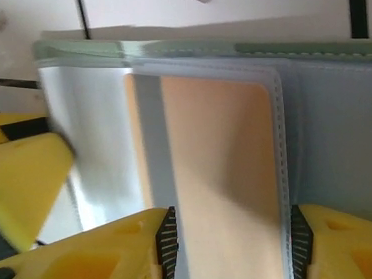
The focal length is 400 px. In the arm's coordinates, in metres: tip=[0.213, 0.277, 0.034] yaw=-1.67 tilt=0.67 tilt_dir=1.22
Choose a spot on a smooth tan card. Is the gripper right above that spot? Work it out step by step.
Smooth tan card: at (224, 177)
Where the gripper would land: (256, 207)
Offset right in the picture ~ -0.011 m
Offset up in the picture ~ 0.005 m
Picture right, in the arm's axes = (cos(yaw), sin(yaw)) = (cos(-1.67), sin(-1.67)) = (-0.099, -0.995)
Picture up, in the arm's axes = (-sin(yaw), cos(yaw)) = (0.995, -0.099)
Move = offset right * picture right + offset up * picture up = -0.011 * (-0.099, -0.995) + 0.005 * (0.995, -0.099) = (0.006, 0.010) m
New position = tip + move = (0.213, 0.277) + (0.006, 0.010) = (0.219, 0.287) m
Length of the move = sqrt(0.006**2 + 0.010**2) = 0.012 m
Lined up (within 0.02 m)? 0.012 < 0.02, so yes
